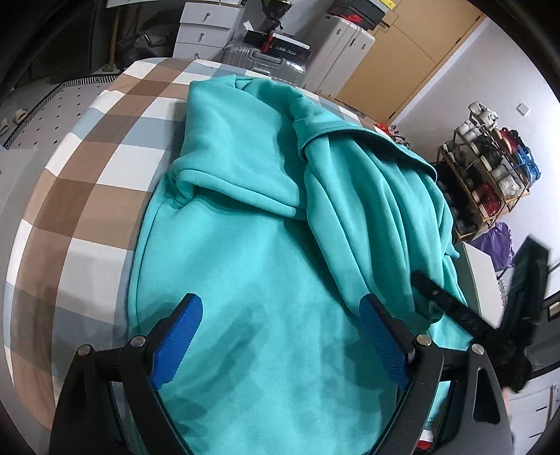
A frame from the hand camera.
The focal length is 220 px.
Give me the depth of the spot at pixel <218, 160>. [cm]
16.7 centimeters

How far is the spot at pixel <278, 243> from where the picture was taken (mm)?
195 millimeters

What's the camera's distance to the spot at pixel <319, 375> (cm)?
15.4 centimeters

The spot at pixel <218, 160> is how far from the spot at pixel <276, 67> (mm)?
1056 millimeters

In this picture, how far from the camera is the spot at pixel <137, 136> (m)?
0.193 meters

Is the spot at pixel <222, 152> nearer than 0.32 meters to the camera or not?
yes

